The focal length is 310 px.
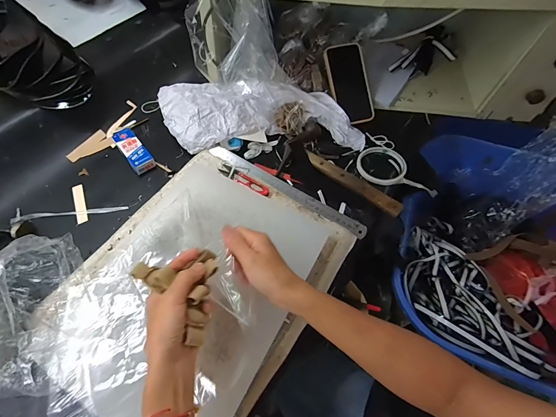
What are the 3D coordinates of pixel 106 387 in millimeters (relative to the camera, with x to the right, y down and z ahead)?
(-203, 210, 346)

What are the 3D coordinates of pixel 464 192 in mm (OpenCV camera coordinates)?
(460, -40, 842)

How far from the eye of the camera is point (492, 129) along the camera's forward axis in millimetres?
776

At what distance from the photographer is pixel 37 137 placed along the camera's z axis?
1.775 ft

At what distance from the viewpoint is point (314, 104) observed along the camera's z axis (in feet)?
2.093

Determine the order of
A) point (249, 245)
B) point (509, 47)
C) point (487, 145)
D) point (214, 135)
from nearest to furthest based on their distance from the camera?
point (249, 245) < point (214, 135) < point (509, 47) < point (487, 145)

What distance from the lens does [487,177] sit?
2.583ft

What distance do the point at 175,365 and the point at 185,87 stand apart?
0.545m

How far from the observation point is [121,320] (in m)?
0.385

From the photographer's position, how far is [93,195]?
0.537 m

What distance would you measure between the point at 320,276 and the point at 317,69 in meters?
0.427

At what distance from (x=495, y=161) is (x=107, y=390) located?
919mm

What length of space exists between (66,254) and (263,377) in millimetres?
301

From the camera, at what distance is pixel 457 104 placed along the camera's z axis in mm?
720

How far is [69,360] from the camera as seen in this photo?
352 millimetres

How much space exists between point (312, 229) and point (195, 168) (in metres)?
0.232

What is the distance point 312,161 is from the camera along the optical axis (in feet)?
1.947

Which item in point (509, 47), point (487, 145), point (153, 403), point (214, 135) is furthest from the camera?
point (487, 145)

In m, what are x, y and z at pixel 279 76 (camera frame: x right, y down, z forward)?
(-0.001, -0.262, 0.624)

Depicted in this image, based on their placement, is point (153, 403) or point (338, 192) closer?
point (153, 403)

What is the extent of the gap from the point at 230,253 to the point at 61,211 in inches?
13.90

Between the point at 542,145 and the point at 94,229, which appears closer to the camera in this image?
the point at 94,229

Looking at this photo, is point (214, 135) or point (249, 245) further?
point (214, 135)
